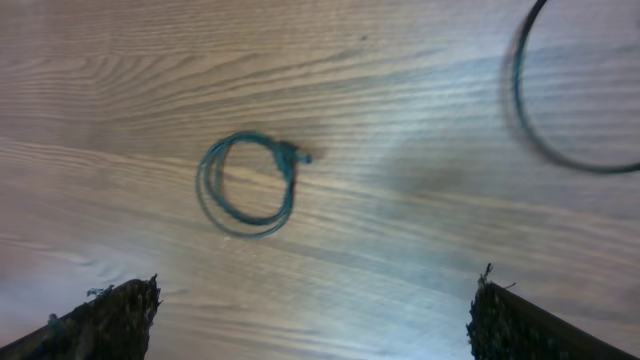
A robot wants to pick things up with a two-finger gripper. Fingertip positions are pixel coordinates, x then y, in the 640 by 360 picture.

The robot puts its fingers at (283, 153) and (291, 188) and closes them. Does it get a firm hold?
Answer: No

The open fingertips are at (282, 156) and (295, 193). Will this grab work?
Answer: No

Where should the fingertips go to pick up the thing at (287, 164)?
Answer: [[272, 175], [302, 166]]

